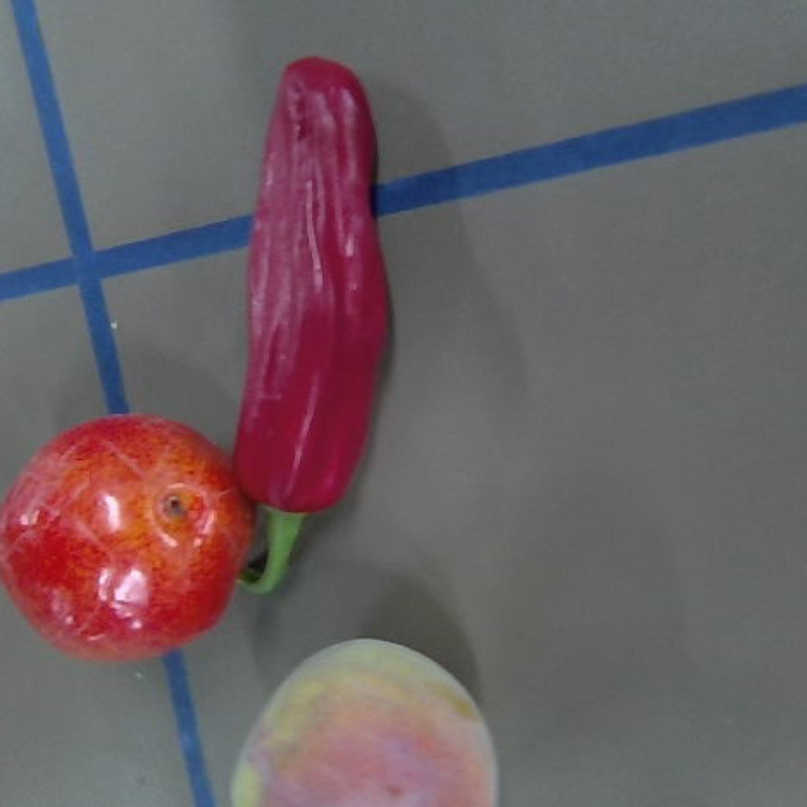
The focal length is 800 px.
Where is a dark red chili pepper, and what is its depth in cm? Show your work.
Pixel: (318, 297)
Opposite edges: (302, 517), (334, 63)
Span in the image = sqrt((334 - 302)^2 + (517 - 63)^2) = 455 px
True span ≈ 13.7 cm
Depth = focal length * true span / span in the image = 800 * 13.7 / 455 = 24.1 cm
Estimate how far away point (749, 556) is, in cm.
23.6
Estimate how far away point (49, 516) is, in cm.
22.3
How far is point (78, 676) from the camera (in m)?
0.33
